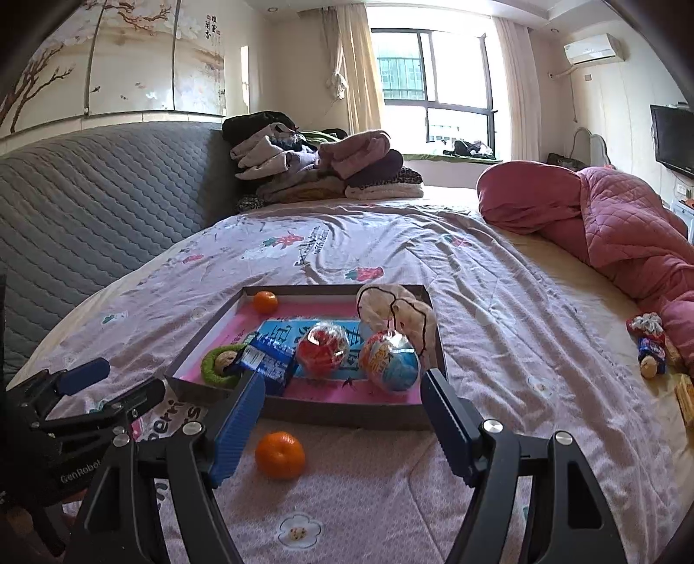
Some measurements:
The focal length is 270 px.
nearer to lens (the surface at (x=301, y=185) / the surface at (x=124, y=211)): The surface at (x=124, y=211)
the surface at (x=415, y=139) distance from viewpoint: 2847mm
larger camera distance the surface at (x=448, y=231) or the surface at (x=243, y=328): The surface at (x=448, y=231)
